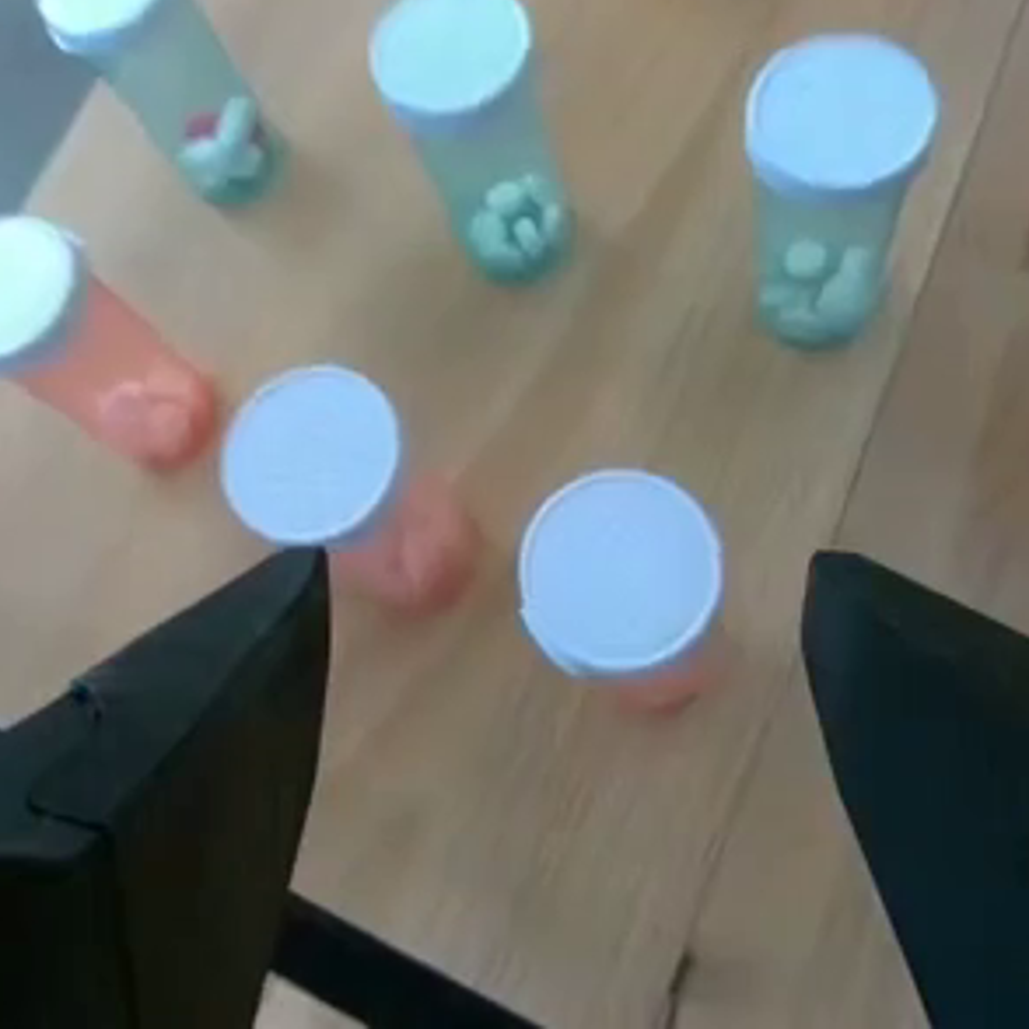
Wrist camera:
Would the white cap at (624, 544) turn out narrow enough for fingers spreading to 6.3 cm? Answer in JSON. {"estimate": true}
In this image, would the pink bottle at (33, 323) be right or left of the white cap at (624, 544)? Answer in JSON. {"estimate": "left"}
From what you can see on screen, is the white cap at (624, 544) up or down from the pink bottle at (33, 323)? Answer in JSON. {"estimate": "down"}
